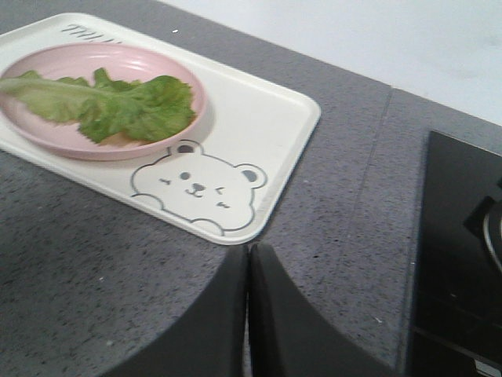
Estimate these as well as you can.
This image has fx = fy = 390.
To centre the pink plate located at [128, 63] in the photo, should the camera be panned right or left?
left

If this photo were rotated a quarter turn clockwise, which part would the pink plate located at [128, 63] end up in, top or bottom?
top

